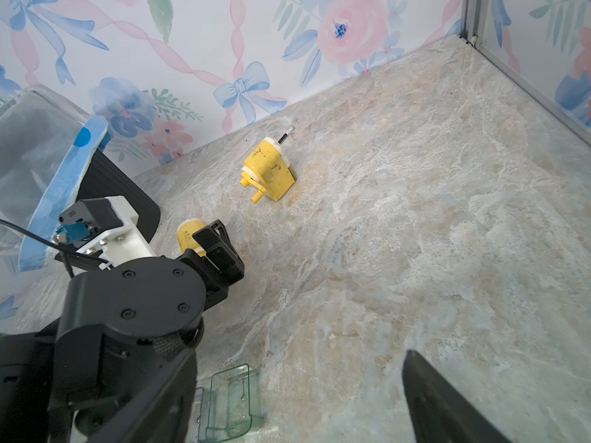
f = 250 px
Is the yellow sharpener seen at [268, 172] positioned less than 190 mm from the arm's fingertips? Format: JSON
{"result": false}
